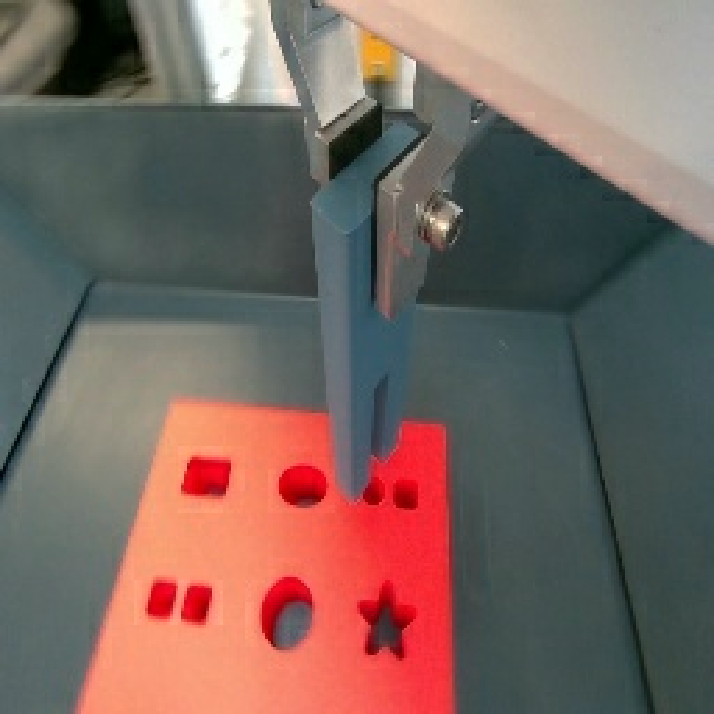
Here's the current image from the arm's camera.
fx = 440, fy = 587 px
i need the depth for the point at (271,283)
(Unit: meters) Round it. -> 0.48 m.
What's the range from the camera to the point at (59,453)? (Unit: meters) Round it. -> 0.40 m.
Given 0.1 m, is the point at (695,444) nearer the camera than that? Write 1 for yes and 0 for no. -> 0
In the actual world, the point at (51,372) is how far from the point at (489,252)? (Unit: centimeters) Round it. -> 46 cm.
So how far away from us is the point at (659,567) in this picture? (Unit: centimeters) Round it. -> 32 cm.
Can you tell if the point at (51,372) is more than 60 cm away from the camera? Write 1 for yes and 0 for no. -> 0
